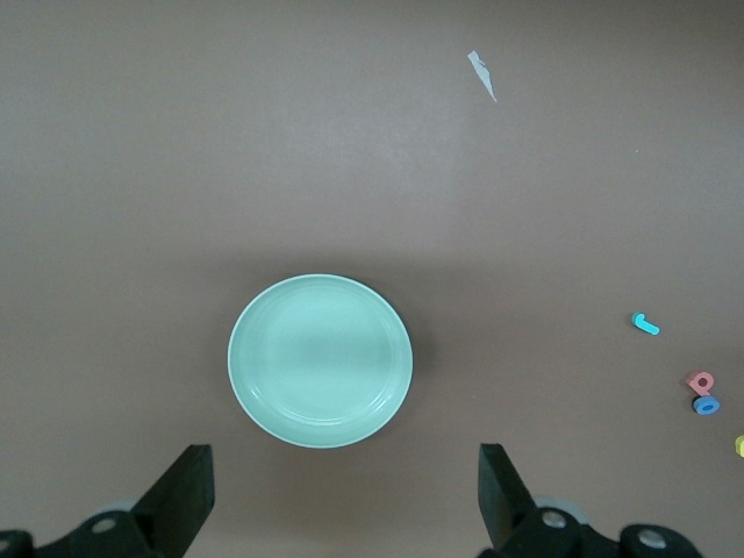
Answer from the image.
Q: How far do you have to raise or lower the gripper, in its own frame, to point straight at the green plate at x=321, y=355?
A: 0.047 m down
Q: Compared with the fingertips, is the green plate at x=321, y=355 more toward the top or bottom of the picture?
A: top
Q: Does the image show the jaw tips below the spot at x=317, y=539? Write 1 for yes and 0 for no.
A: 0
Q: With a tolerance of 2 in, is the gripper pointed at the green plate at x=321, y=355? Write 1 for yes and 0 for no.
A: 0
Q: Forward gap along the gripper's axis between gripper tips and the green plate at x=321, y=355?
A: 0.337 m
